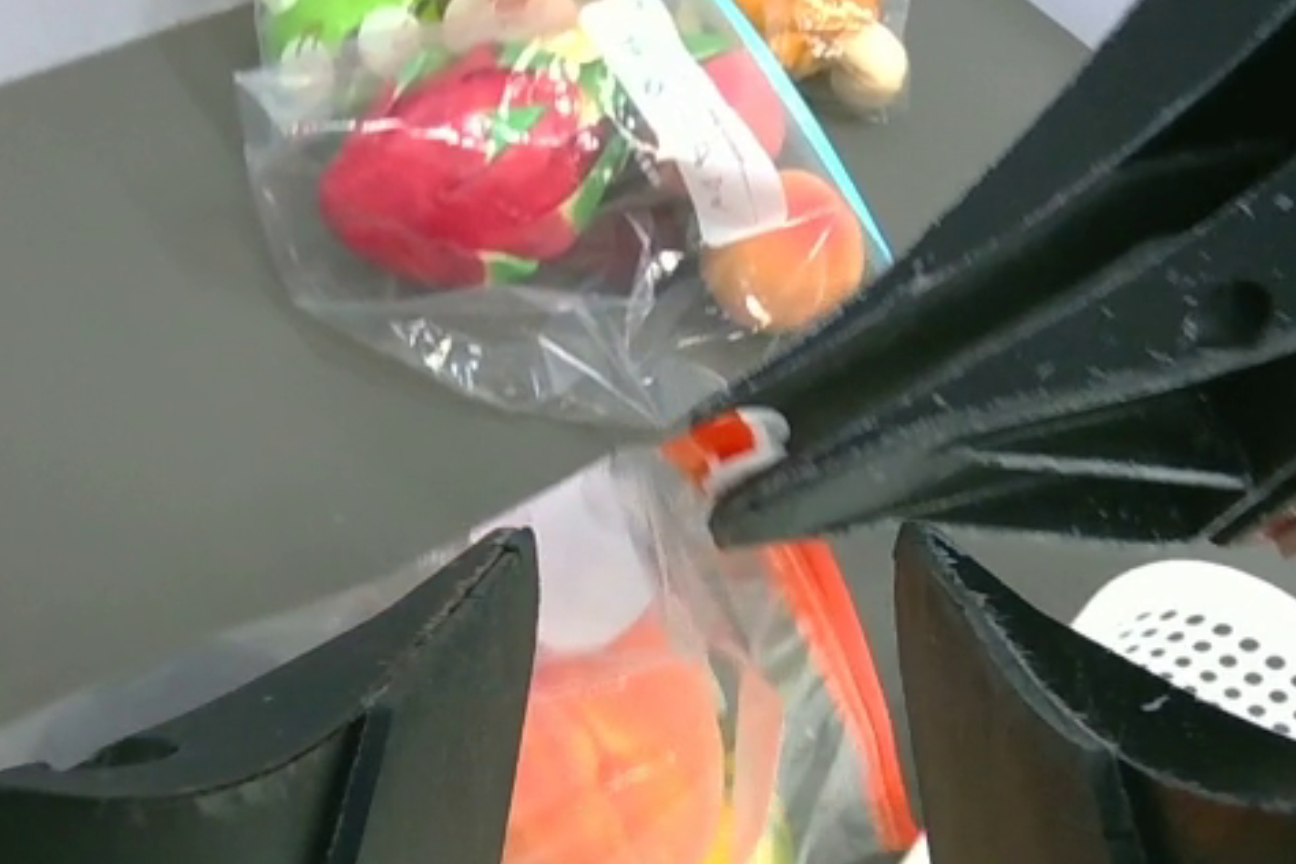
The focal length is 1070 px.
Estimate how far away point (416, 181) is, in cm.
41.7
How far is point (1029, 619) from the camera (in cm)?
10.8
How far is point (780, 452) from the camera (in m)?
0.157
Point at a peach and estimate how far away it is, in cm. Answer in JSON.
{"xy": [780, 277], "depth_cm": 46.9}
